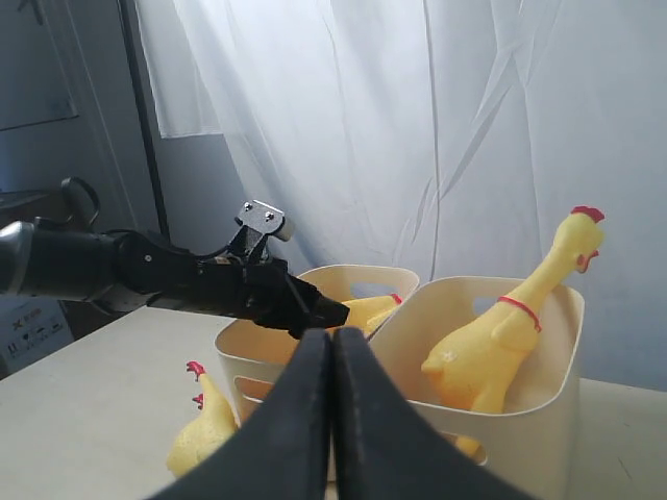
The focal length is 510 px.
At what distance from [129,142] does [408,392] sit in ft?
4.824

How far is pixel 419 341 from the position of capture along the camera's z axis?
1.960 ft

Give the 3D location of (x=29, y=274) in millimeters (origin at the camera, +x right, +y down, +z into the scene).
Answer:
(-203, 31, 350)

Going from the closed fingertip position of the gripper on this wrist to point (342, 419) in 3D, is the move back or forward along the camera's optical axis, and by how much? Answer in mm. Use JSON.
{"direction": "back", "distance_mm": 34}

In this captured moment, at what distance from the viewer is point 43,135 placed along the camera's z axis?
2031 mm

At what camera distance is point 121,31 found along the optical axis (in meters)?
1.186

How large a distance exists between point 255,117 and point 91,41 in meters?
0.970

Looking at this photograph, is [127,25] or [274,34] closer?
[274,34]

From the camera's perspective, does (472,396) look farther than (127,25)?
No

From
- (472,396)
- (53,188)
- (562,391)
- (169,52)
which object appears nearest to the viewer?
(562,391)

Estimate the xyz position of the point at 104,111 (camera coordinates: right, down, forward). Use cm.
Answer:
(-76.9, -39.4, 175.6)

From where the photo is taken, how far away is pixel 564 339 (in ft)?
1.861

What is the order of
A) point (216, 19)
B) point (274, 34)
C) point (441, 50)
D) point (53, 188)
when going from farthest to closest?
1. point (53, 188)
2. point (216, 19)
3. point (274, 34)
4. point (441, 50)

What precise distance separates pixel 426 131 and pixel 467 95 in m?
0.084

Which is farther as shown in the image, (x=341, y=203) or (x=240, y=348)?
(x=341, y=203)

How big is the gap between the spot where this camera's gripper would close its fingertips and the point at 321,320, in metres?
0.405

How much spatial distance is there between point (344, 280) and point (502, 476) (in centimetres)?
38.0

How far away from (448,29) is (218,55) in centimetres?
50.3

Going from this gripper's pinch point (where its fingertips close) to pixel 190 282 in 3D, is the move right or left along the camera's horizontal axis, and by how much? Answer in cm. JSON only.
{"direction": "left", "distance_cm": 11.6}

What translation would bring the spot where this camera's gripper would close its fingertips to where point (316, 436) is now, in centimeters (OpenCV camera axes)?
(-0.2, -0.1, -4.5)

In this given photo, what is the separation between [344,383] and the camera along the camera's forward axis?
90 mm

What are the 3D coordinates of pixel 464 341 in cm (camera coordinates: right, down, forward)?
(13.3, 11.3, 51.6)

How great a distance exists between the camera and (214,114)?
1205mm

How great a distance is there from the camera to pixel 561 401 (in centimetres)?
40.3

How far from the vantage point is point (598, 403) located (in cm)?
59.6

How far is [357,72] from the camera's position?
0.834 meters

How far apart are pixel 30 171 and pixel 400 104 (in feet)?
6.405
